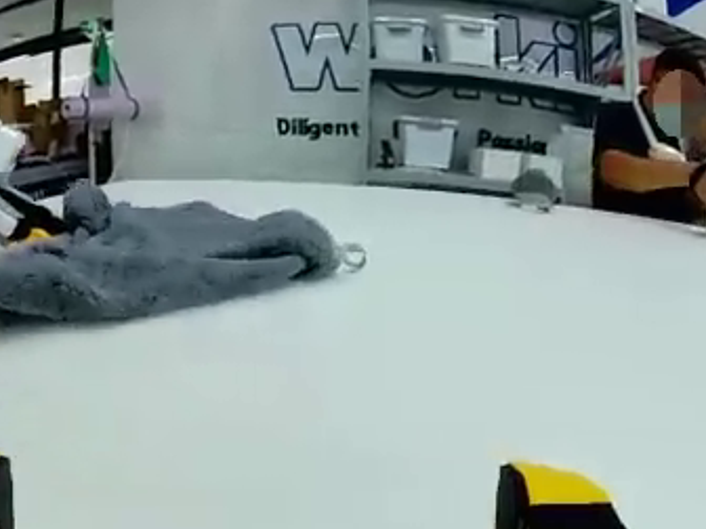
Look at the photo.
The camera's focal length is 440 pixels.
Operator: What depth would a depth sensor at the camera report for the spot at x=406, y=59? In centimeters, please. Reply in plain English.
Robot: The spot at x=406, y=59 sits 231.9cm from the camera.
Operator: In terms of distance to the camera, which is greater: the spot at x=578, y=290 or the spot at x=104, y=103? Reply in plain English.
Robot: Comparing the spot at x=578, y=290 with the spot at x=104, y=103, the object at greater depth is the spot at x=104, y=103.
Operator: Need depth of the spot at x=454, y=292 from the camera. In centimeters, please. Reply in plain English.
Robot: The distance between the camera and the spot at x=454, y=292 comes out to 38.0cm.
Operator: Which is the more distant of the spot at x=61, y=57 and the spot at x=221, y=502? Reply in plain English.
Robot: Of the spot at x=61, y=57 and the spot at x=221, y=502, the more distant from the viewpoint is the spot at x=61, y=57.
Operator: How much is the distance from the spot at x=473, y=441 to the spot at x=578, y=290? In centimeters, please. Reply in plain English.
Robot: The direct distance between the spot at x=473, y=441 and the spot at x=578, y=290 works out to 27.8cm.
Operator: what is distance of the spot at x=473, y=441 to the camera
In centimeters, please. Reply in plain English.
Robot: The camera sees the spot at x=473, y=441 at a depth of 18.8cm.
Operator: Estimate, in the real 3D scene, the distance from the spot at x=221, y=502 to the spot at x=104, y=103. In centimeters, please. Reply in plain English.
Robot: Straight-line distance, the spot at x=221, y=502 to the spot at x=104, y=103: 270.6cm.
